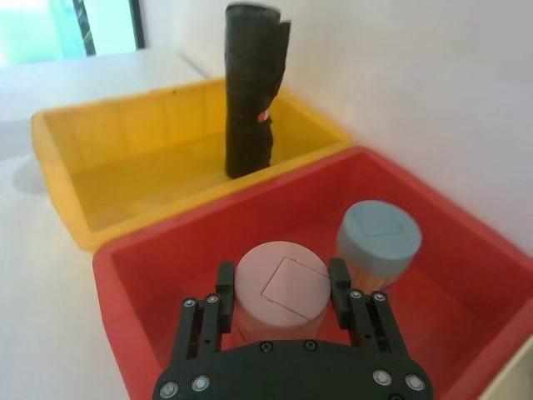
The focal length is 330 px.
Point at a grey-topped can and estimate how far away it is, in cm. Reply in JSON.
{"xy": [378, 237], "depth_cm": 19.6}
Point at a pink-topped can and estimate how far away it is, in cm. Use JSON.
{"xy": [282, 287], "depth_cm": 16.2}
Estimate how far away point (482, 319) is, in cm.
24.1
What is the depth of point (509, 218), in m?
0.23
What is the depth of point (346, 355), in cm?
10.7
